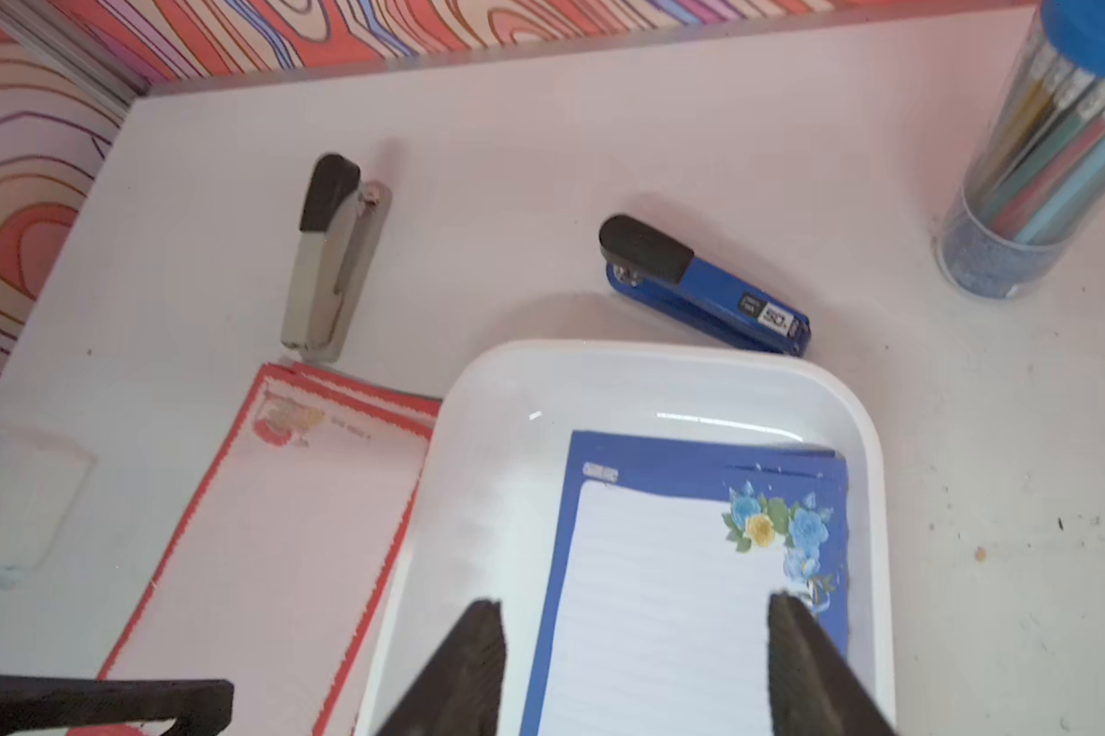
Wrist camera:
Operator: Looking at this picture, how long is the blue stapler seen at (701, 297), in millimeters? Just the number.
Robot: 151
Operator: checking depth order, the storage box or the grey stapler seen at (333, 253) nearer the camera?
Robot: storage box
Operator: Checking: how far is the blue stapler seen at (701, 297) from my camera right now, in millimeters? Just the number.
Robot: 391
